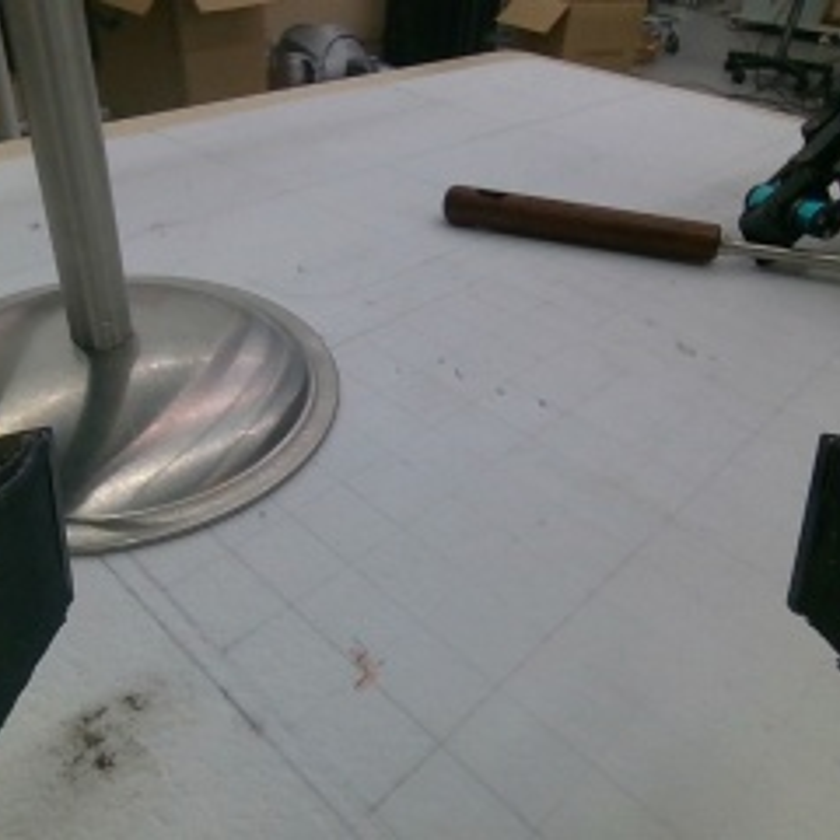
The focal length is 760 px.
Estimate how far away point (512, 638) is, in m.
0.18
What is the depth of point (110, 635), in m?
0.17
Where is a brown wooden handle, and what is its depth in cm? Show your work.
Pixel: (666, 236)
Edges: (444, 204), (718, 245)
Size in pixels = sqrt((718 - 444)^2 + (245 - 204)^2) = 277 px
True size: about 13.2 cm
Distance = focal length * true size / size in pixels = 760 * 13.2 / 277 = 36.2 cm
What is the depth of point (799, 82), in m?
3.19
